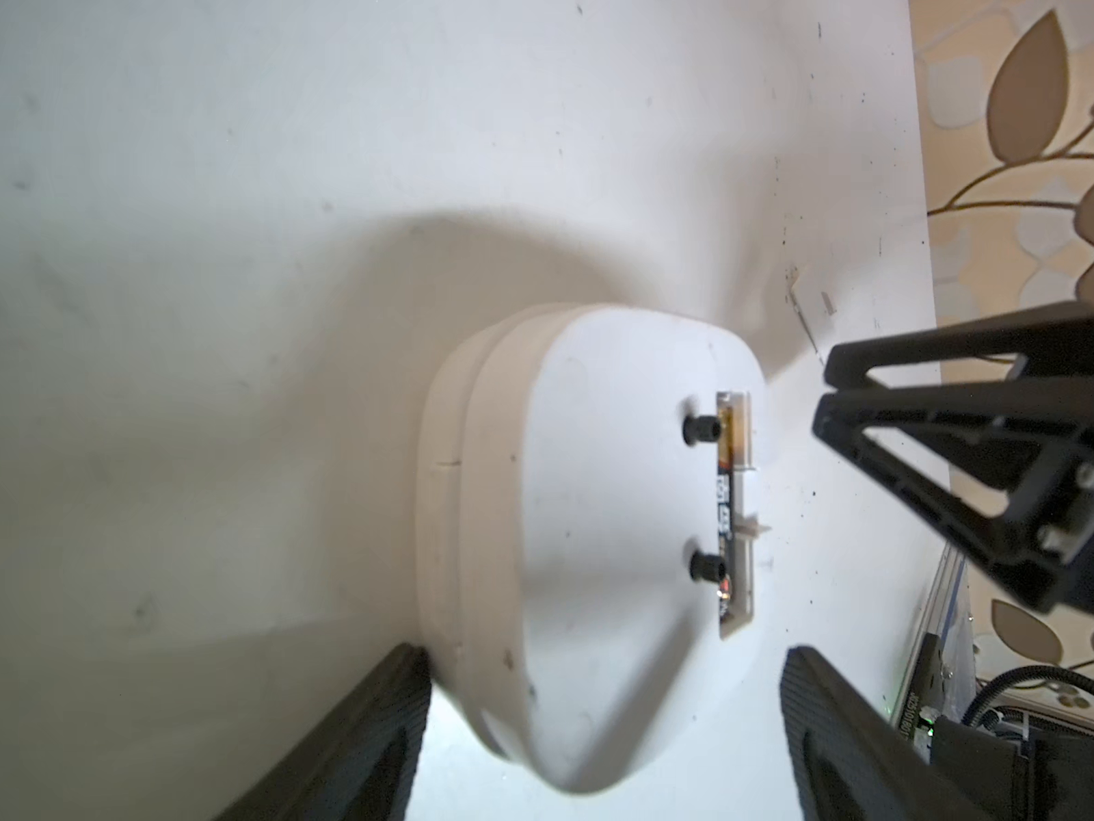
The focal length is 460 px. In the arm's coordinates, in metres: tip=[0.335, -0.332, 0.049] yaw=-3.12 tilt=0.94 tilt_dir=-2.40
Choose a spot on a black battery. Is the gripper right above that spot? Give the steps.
Black battery: at (727, 497)
Where the gripper would land: (608, 667)
Error right in the picture ≈ 0.050 m
Error up in the picture ≈ 0.029 m
Picture right, in the arm's axes = (cos(yaw), sin(yaw)) = (cos(-3.12), sin(-3.12)) = (-1.000, -0.022)
Picture up, in the arm's axes = (-sin(yaw), cos(yaw)) = (0.022, -1.000)
Move = error right · picture right + error up · picture up = 0.050 · (-1.000, -0.022) + 0.029 · (0.022, -1.000) = (-0.049, -0.030) m
Goal = tip + move = (0.335, -0.332) + (-0.049, -0.030) = (0.286, -0.362) m
Length of the move = √((-0.049)² + (-0.030)²) = 0.057 m
Lined up (within 0.02 m)? 0.057 ≥ 0.02, so no
